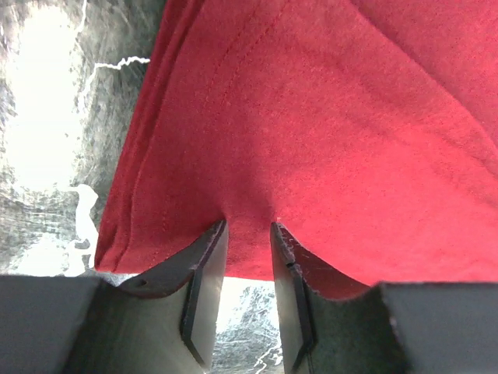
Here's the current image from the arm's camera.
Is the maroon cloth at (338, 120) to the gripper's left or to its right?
Right
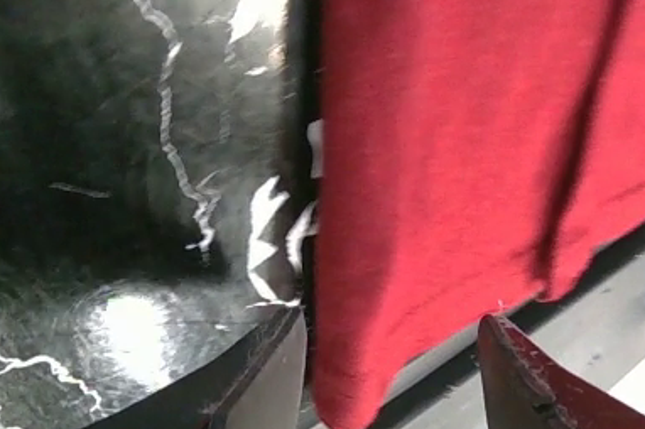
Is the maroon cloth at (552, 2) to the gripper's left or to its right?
Right
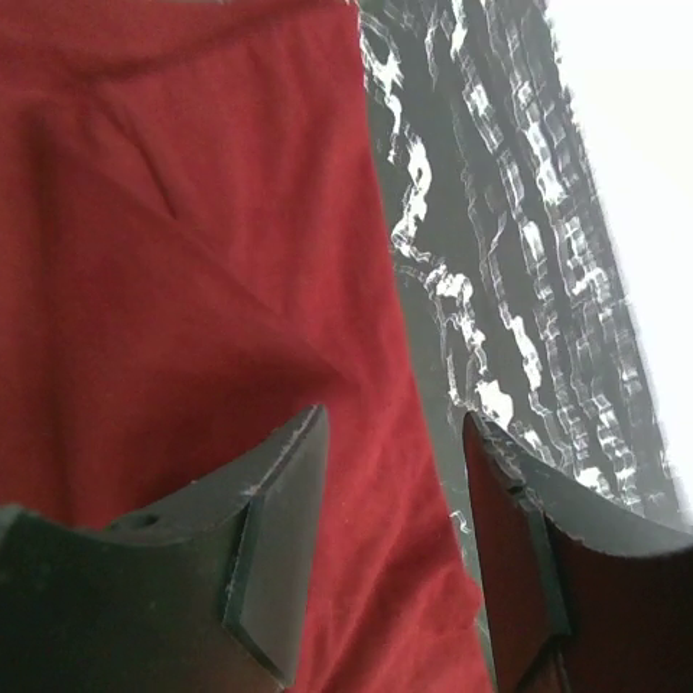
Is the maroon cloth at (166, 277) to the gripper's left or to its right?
Left
